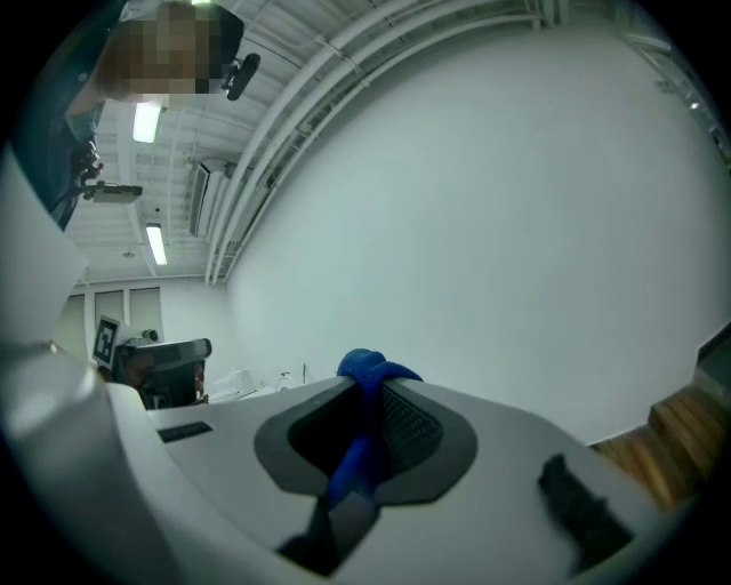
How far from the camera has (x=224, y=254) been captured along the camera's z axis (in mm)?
2432

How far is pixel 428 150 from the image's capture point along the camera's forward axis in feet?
2.377

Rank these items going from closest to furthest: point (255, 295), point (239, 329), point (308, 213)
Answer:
point (308, 213) < point (255, 295) < point (239, 329)

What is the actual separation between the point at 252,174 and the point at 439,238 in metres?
1.728

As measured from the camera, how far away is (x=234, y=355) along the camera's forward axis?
3.100 m

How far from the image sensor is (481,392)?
66.2 cm

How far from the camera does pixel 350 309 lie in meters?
1.113

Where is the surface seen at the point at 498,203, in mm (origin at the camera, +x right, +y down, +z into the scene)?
(544, -379, 580)

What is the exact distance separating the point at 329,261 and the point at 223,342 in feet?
12.005

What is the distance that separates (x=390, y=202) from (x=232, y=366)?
4.272 meters

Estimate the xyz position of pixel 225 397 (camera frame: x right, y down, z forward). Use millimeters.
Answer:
(-1795, 1291, 1579)

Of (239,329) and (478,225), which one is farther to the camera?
(239,329)

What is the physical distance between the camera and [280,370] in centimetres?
187.1

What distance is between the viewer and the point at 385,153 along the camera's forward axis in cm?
87.5

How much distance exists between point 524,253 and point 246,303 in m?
3.265

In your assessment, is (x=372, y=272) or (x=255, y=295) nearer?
(x=372, y=272)

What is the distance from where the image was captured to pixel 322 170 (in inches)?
47.58

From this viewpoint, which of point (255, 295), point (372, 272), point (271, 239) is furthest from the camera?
point (255, 295)

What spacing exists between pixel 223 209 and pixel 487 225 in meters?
2.424

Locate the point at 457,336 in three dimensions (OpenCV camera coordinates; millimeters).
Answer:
(402, 198, 729)

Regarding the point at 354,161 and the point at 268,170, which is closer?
the point at 354,161

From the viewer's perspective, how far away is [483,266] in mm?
647

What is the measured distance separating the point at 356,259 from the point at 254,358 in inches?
104.02
